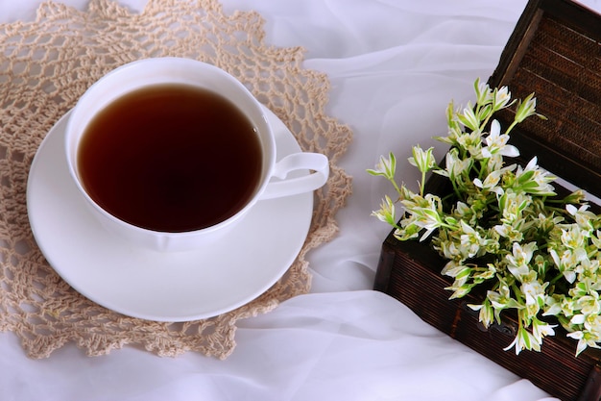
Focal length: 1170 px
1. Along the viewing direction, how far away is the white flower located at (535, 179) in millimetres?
~564 mm
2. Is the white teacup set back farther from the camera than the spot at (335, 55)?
nope
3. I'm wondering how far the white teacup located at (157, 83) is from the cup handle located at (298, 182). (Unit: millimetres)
~90 mm
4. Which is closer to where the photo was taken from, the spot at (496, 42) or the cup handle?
the cup handle
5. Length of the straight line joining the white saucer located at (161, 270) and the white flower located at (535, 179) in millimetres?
~187 mm
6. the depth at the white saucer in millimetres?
~580 mm
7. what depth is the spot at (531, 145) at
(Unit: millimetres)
~618 mm
